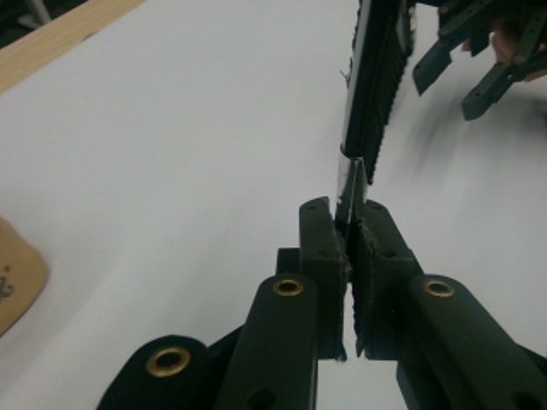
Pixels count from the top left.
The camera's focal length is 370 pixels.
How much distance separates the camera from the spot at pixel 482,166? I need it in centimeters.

Approx. 31.4 centimeters

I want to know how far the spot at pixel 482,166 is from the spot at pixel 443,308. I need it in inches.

Approx. 11.8 inches

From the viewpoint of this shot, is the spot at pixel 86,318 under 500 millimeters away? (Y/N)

Y

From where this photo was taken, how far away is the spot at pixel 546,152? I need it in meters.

Approx. 0.324 meters

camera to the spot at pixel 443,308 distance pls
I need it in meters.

Approx. 0.064 meters

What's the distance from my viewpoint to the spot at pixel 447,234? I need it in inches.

Approx. 10.7 inches

